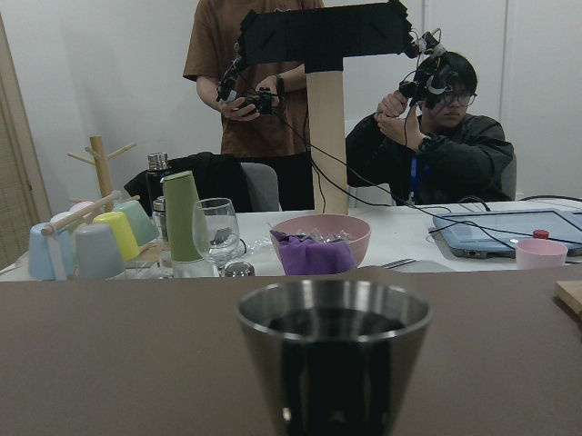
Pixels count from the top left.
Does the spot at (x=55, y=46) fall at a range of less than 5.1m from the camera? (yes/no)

Yes.

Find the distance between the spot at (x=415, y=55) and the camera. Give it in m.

Around 1.11m.

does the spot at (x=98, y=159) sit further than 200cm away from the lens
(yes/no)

No.

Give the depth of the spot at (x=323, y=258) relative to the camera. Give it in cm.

That's 72cm.

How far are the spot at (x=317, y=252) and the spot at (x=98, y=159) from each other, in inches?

Just about 22in.

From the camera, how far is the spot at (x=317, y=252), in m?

Looks like 0.72m.

